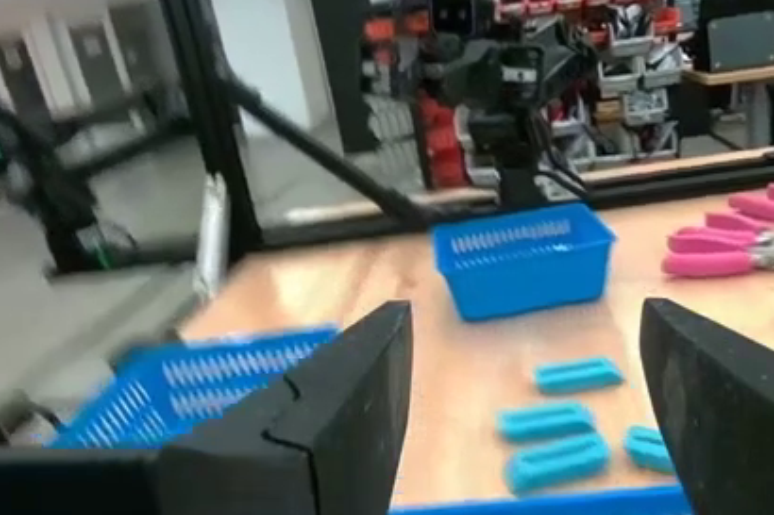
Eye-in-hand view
Looking through the gripper camera, what's the vertical distance between the gripper's aim line and the blocks? Roughly is fine.
Down 187 millimetres.
Which way is the blocks from the gripper, left or right?
Right.
Along the approach direction, how far is the blocks past the fingertips? Roughly is fine.
213 millimetres.
